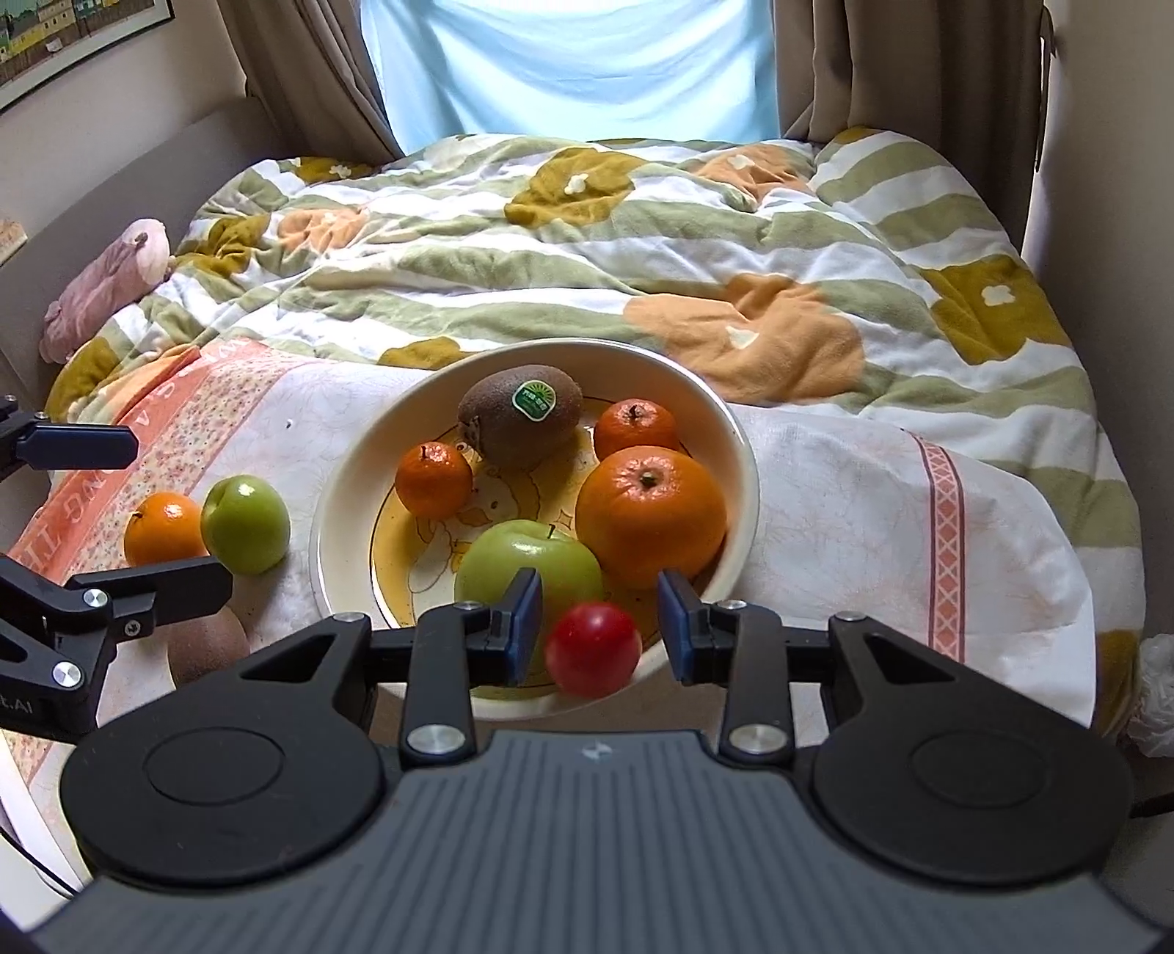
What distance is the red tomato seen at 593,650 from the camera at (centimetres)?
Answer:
13.4
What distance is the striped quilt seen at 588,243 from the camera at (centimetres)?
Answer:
76.9
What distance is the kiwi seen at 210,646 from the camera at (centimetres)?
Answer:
19.2
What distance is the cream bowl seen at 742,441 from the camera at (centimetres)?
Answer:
22.6
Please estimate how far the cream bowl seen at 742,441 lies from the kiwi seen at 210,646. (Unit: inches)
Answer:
10.1
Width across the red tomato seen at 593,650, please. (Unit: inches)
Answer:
1.0
